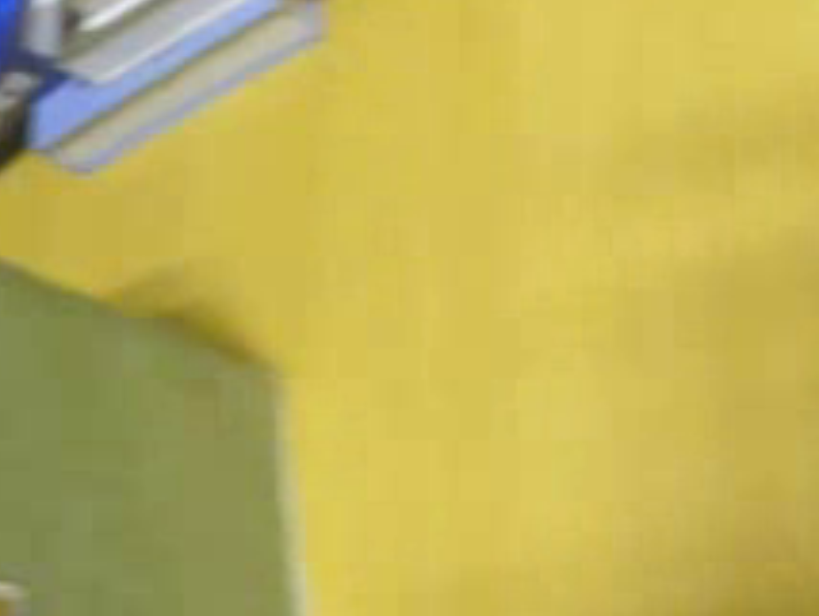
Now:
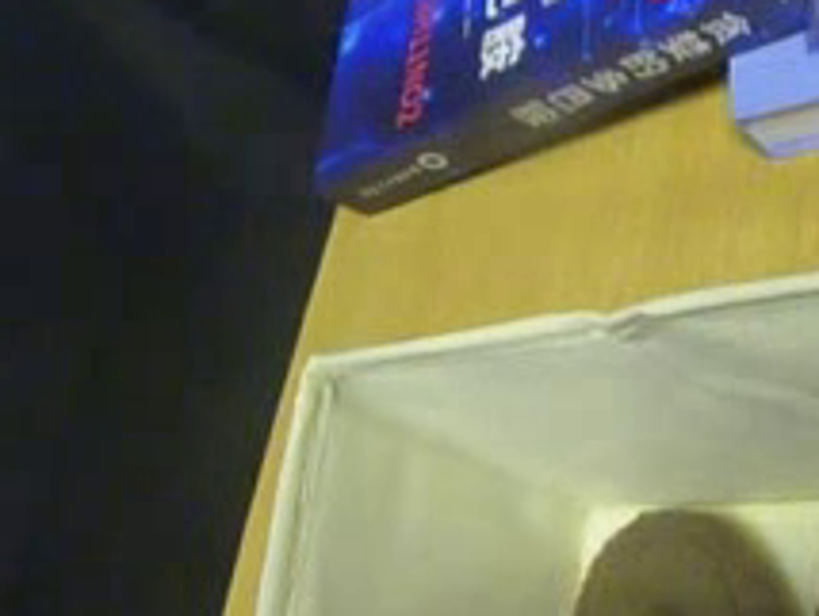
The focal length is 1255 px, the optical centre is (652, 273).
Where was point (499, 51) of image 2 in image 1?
out of view
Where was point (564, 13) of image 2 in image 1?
out of view
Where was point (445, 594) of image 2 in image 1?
out of view
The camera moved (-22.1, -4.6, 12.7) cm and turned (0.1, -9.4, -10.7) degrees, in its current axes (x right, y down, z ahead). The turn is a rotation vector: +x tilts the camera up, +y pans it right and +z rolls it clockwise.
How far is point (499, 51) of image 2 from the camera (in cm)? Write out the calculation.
Match in image 1: out of view, so can't triangulate
Depth by eye ≈ 53.5 cm
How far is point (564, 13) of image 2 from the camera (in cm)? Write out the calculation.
Match in image 1: out of view, so can't triangulate
Depth by eye ≈ 51.2 cm
